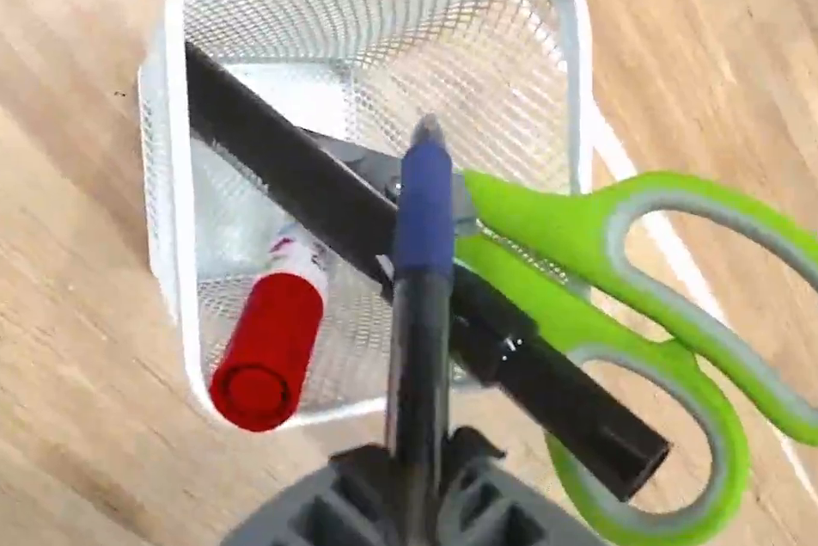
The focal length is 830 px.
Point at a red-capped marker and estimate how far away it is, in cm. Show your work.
Location: (269, 356)
Edge pixels: (240, 313), (314, 348)
Size in pixels = √((314 − 240)² + (348 − 313)²) = 82 px
Actual size ≈ 1.6 cm
Distance = focal length × actual size ÷ size in pixels = 830 × 1.6 ÷ 82 = 16.2 cm
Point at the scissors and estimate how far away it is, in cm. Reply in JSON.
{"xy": [692, 321], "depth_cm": 17.2}
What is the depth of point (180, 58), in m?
0.149
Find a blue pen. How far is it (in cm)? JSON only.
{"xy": [424, 227], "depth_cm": 15.1}
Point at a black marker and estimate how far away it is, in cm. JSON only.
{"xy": [337, 191], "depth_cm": 19.2}
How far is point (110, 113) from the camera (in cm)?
24.8
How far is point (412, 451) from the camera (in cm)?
12.8
